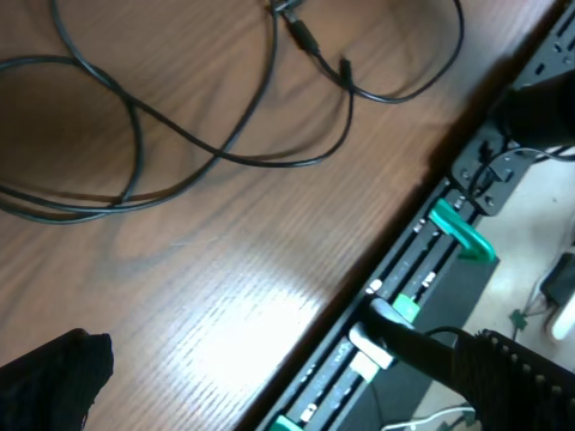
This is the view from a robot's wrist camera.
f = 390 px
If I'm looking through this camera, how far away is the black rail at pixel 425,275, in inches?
13.9 in
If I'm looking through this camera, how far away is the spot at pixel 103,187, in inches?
11.4 in
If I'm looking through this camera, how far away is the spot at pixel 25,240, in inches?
10.7 in
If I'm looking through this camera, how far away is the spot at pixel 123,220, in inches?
11.6 in
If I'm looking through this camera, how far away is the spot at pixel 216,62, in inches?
12.6 in
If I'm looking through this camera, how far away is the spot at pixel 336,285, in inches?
13.7 in
